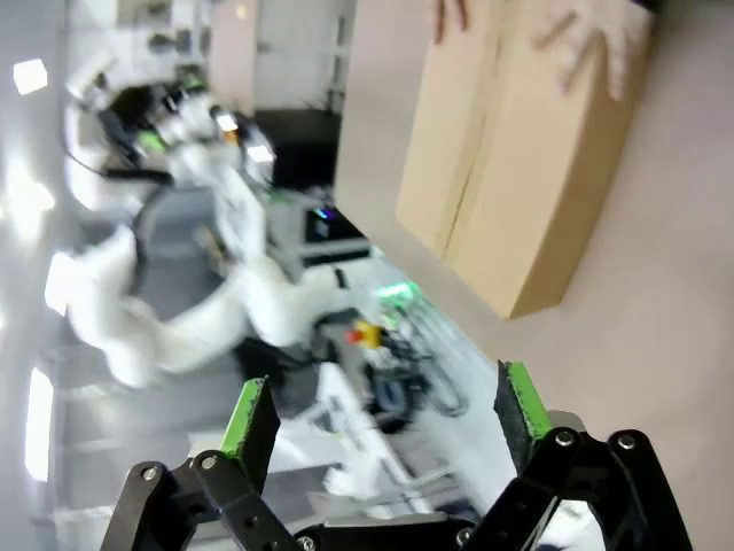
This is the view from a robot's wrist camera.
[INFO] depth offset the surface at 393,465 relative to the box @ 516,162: 61.3cm
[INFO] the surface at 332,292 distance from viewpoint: 93.3cm
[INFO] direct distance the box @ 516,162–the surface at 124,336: 84.0cm
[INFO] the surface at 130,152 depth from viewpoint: 43.5cm
